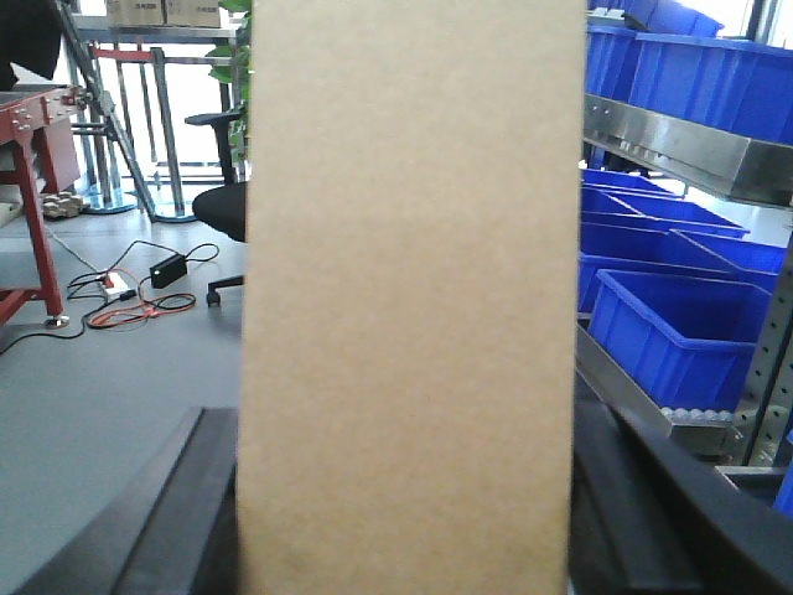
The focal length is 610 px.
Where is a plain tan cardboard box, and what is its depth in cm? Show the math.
Pixel: (409, 285)
Opposite edges: (244, 291), (574, 302)
Size in pixels = √((574 - 244)² + (302 - 291)²) = 330 px
Physical size ≈ 4.5 cm
Distance from the camera = focal length × physical size / size in pixels = 610 × 4.5 / 330 = 8.3 cm
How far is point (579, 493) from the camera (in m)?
0.08
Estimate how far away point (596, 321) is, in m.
1.48
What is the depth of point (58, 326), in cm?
221.2
